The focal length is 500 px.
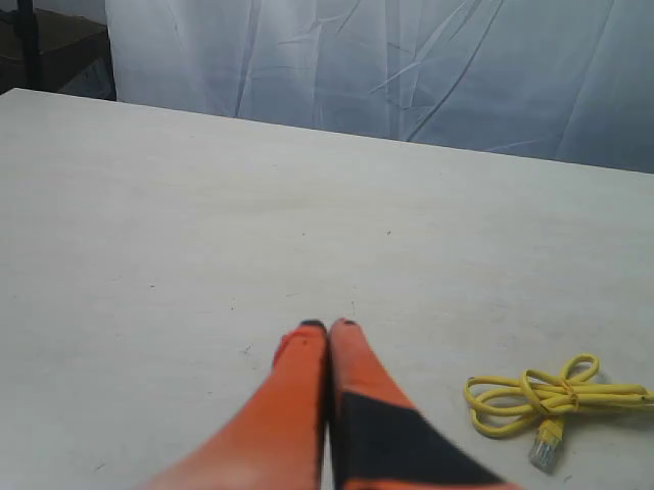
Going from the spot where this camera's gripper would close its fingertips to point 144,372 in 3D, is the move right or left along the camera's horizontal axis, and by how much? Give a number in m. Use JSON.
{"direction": "left", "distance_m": 0.117}

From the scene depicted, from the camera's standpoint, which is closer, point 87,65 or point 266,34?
point 266,34

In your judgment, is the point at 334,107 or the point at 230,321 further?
the point at 334,107

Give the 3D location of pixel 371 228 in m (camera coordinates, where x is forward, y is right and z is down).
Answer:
(0.494, 0.046, 0.006)

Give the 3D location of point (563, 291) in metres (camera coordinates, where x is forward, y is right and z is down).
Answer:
(0.445, 0.209, 0.061)

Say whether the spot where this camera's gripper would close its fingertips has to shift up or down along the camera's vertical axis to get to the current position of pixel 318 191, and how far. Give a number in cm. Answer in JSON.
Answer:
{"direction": "up", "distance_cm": 6.5}

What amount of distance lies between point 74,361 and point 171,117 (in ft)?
1.337

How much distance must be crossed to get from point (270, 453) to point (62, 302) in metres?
0.353

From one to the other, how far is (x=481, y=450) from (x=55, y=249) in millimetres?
351

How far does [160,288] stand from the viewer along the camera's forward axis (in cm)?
39.1

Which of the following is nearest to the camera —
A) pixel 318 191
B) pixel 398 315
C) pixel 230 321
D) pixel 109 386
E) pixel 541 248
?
pixel 109 386

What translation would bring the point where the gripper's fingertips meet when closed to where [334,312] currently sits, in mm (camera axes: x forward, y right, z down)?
(269, 6, 38)

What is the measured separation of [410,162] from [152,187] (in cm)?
30.9

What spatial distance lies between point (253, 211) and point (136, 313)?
16.4cm

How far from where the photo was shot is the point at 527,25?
0.718m

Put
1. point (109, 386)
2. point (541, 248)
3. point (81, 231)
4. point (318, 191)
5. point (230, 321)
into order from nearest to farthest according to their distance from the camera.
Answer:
point (109, 386) → point (230, 321) → point (81, 231) → point (541, 248) → point (318, 191)

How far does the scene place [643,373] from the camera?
37.4 centimetres

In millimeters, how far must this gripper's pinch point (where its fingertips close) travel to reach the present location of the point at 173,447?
210

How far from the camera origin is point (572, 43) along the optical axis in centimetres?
72.5

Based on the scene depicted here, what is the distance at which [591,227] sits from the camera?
54.7cm

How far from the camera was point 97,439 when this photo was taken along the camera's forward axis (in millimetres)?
284

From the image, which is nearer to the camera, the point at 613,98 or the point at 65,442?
the point at 65,442

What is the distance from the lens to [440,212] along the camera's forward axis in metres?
0.536

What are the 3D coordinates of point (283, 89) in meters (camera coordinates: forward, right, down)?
(0.790, -0.065, -0.209)

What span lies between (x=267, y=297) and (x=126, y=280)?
4.34 inches

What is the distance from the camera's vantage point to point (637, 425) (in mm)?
334

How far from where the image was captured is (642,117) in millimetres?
771
